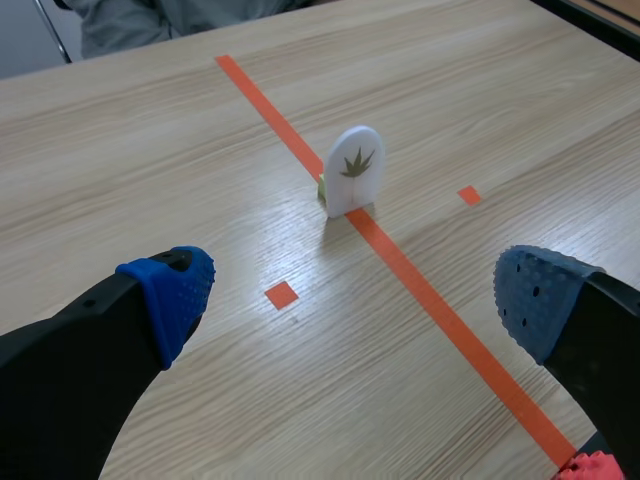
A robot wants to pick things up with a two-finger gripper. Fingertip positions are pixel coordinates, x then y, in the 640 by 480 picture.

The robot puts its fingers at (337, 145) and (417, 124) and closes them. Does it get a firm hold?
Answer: No

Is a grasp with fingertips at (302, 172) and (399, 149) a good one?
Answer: Yes

